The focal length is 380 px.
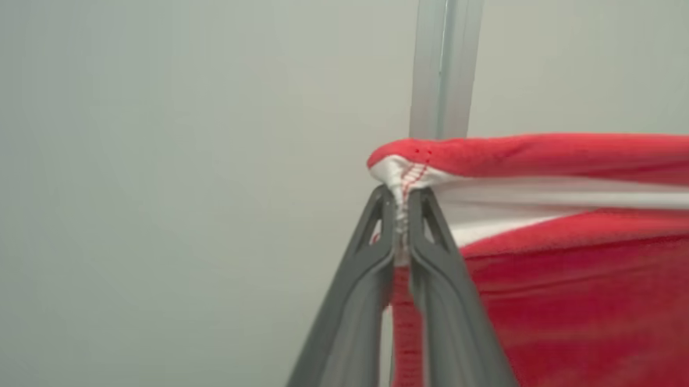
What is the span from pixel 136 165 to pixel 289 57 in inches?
6.61

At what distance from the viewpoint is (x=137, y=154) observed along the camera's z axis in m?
0.356

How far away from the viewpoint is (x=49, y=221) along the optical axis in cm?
36.4

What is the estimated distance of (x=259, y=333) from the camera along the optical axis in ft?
1.416

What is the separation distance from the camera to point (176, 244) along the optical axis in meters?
0.387

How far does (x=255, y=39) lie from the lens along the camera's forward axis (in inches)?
13.33

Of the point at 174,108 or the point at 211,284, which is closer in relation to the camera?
the point at 174,108

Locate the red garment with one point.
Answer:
(630,311)

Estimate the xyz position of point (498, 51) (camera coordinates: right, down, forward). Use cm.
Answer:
(15.9, -14.6, 36.4)

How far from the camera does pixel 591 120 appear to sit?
0.397 meters

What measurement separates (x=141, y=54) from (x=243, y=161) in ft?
0.400

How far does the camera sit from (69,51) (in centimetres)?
32.2

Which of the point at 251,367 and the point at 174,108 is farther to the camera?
the point at 251,367

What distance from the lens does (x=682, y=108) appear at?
15.96 inches

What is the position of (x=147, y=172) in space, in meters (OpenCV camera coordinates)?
(-0.176, -0.021, 0.362)

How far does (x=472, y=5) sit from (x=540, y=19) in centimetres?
7.6

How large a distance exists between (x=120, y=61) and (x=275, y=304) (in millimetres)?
273

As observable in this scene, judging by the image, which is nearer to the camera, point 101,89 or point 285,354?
point 101,89
